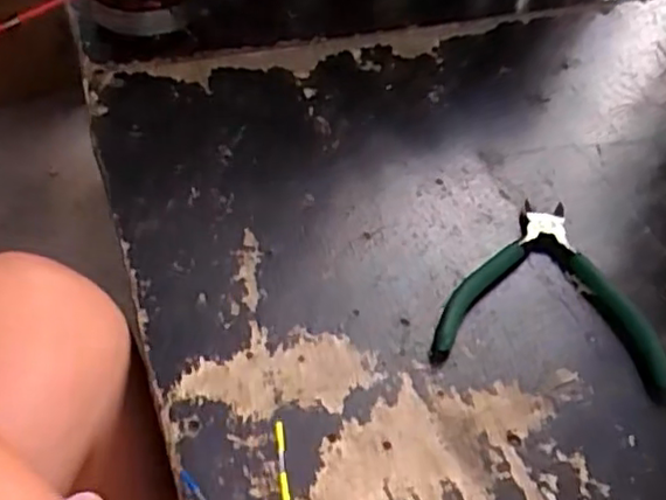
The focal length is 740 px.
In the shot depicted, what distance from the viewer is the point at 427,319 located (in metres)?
0.435

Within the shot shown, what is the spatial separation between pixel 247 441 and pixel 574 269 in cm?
23.3

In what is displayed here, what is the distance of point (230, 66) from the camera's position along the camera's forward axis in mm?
609

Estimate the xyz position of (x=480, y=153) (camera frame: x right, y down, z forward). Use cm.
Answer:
(10.9, -7.1, 54.8)

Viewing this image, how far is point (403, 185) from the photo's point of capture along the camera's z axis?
0.517 m

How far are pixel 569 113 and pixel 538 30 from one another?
129mm

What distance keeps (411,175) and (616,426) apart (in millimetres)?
217

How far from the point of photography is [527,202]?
1.668ft

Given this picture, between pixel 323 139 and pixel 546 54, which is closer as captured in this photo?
pixel 323 139

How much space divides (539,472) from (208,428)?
0.549ft

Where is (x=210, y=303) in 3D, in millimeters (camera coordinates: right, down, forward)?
(-71, 31, 430)

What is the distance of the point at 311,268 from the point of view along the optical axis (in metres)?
0.456

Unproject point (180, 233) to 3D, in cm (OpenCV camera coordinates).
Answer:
(-9.7, -1.1, 46.9)

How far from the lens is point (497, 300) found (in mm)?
450

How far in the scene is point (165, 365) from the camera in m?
0.398

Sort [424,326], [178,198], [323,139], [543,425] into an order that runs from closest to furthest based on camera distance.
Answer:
[543,425] < [424,326] < [178,198] < [323,139]

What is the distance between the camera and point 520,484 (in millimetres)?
366

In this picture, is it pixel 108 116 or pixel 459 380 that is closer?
pixel 459 380

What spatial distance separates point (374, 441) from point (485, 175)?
0.234 metres

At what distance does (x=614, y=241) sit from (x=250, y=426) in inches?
10.95

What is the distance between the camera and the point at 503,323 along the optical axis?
0.439 meters

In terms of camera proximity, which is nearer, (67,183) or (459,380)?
(459,380)

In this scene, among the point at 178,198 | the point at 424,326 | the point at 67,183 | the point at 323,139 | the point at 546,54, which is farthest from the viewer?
the point at 67,183
